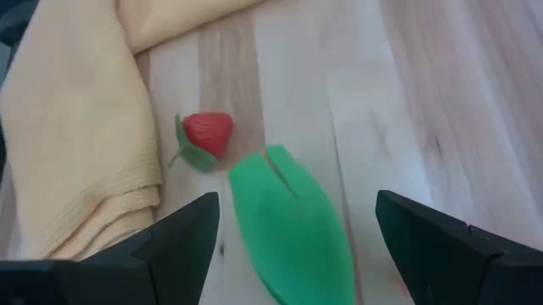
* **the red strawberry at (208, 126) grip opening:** 3.1cm
